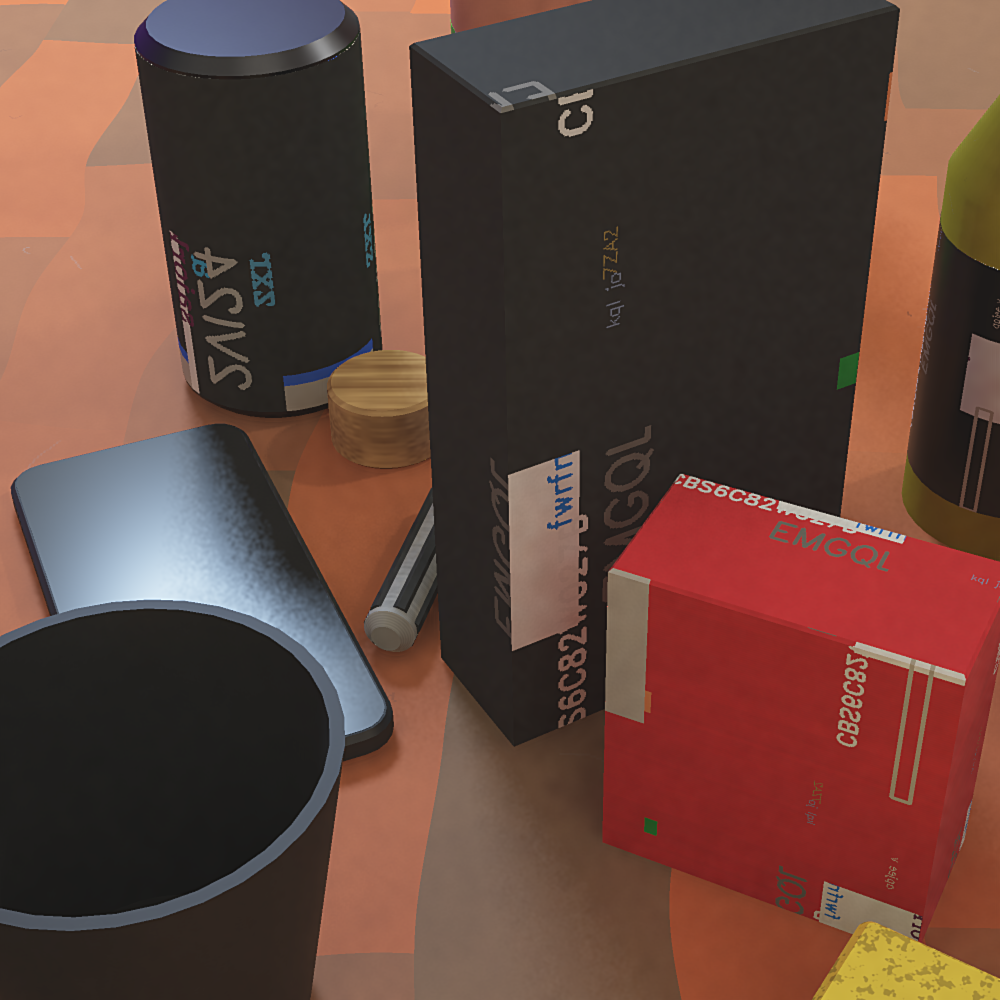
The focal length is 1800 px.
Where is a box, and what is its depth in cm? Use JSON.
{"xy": [796, 704], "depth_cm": 37.4}
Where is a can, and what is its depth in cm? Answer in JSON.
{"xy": [262, 195], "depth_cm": 52.5}
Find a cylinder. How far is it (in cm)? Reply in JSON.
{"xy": [380, 409], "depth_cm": 54.0}
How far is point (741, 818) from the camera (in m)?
0.401
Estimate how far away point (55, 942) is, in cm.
31.4
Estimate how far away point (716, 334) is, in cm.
41.4
